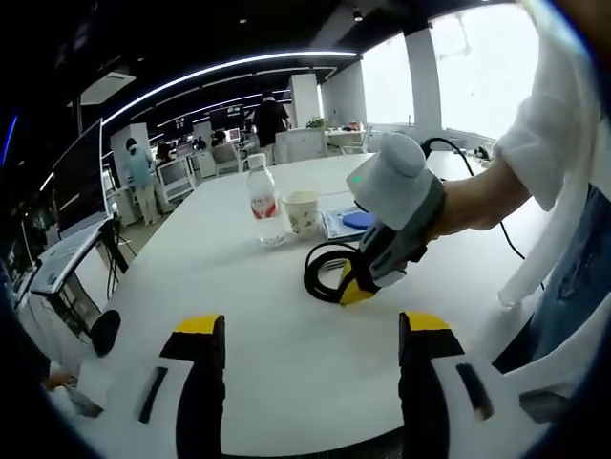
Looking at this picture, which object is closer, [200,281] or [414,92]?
[200,281]

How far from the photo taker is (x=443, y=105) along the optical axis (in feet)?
6.433

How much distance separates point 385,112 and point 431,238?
4273 mm

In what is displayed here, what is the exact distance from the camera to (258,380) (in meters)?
0.167

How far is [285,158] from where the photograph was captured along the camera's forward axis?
1742 millimetres

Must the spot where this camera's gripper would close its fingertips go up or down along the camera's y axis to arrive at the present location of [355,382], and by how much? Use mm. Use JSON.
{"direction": "down", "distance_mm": 107}

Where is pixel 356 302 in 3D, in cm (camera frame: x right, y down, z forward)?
(6.0, 10.1, 25.3)

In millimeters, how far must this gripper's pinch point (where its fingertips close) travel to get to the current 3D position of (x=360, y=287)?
114

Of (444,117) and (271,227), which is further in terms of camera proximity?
(444,117)

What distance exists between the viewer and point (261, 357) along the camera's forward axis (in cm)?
19.3

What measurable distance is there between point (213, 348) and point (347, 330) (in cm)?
18.4

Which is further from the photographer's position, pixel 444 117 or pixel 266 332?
pixel 444 117

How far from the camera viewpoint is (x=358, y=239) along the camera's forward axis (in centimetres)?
38.2

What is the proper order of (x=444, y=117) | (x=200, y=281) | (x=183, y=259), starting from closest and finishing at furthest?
(x=200, y=281) → (x=183, y=259) → (x=444, y=117)

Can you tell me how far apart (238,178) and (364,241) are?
2.984 feet

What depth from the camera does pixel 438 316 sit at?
0.205 metres

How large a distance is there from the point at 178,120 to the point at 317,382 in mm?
3950

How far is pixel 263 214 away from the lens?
0.356 m

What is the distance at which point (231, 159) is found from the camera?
8.779ft

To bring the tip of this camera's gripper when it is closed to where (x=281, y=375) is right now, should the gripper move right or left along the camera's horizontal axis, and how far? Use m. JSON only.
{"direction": "left", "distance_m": 0.031}

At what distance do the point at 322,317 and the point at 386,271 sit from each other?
10.5 cm

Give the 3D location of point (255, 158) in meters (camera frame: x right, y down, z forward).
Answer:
(-0.097, -0.119, 0.323)

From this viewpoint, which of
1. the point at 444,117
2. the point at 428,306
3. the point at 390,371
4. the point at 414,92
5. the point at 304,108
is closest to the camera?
the point at 390,371

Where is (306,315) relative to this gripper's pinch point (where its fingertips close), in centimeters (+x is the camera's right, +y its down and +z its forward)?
(-0.4, 6.4, 12.1)

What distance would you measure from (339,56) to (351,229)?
18.040 ft

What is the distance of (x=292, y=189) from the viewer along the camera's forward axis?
69.0 centimetres

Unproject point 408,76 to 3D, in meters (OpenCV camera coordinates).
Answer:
(1.646, -2.567, 2.431)
